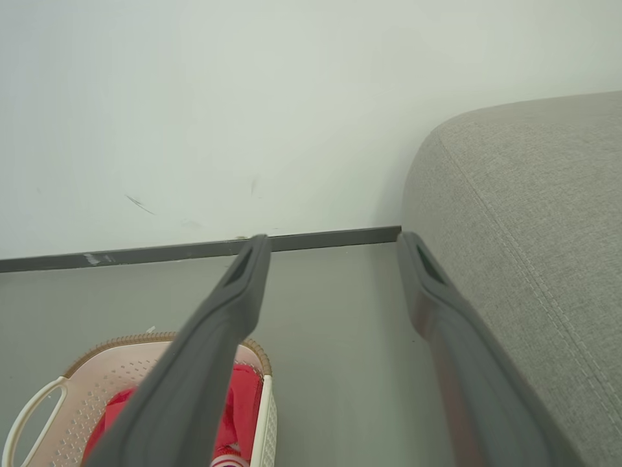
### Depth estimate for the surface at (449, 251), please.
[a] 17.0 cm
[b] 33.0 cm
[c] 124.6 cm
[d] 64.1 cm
[b] 33.0 cm

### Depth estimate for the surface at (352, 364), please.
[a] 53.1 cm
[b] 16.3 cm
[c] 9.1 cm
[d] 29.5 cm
[a] 53.1 cm

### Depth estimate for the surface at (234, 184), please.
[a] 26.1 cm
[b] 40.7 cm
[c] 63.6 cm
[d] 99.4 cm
[c] 63.6 cm

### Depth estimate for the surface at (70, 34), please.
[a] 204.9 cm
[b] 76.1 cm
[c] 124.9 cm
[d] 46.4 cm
[d] 46.4 cm

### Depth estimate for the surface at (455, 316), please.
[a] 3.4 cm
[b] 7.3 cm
[b] 7.3 cm

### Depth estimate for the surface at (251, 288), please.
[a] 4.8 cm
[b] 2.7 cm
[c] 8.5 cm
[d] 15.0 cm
[c] 8.5 cm

